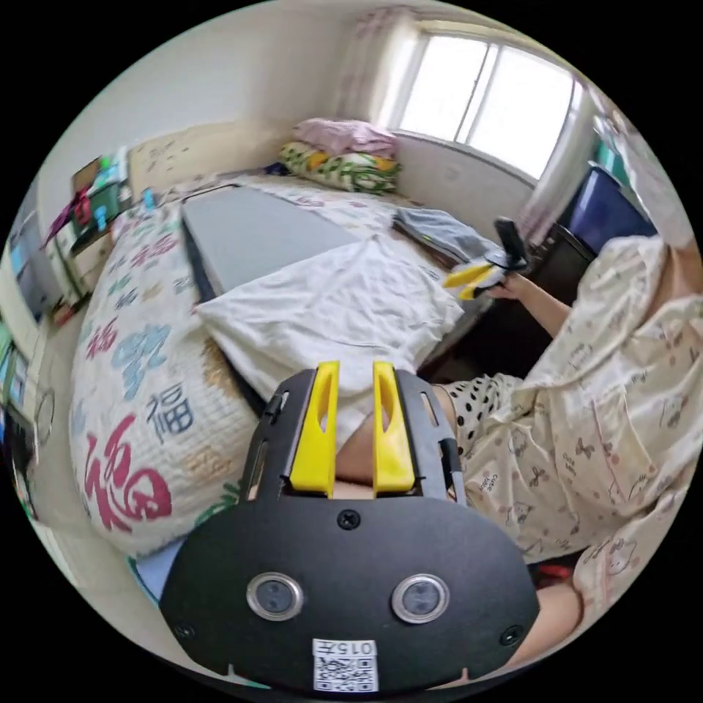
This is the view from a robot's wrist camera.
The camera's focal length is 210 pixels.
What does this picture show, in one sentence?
It shows a fisheye view from a gripper with yellow fingers in a bedroom, where a person sits beside a bed with a white cloth laid out on it.
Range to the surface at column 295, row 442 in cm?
~7.3 cm
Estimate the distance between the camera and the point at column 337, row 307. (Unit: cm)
~45.1 cm
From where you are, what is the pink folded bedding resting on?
The green and yellow patterned bedding
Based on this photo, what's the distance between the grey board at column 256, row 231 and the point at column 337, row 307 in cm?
~48.5 cm
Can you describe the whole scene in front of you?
I'm in a bright bedroom, facing a bed with a patterned quilted cover, where a white cloth is spread over part of a flat grey surface. A person in light patterned clothes sits on the right, holding another gripper with yellow jaws. Folded bedding is stacked at the far end of the bed, near a window.
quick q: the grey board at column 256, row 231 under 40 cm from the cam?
no
